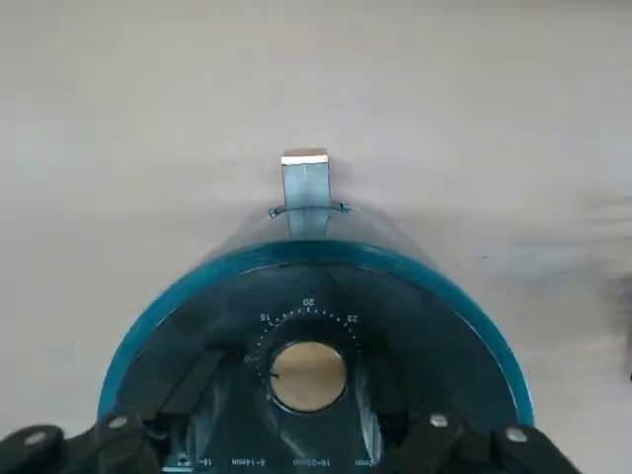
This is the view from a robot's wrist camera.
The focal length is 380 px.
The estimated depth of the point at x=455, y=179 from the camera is 41.4 centimetres.
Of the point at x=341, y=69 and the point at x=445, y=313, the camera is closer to the point at x=445, y=313.
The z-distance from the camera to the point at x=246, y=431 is 17.6 centimetres.
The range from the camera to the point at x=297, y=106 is 40.5 centimetres.
